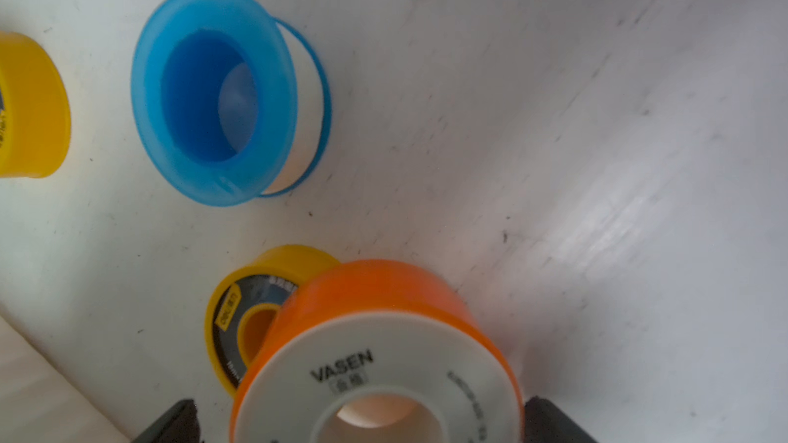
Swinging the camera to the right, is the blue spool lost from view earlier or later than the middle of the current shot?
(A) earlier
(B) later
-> (A)
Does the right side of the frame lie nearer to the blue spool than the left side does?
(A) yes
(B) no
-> (B)
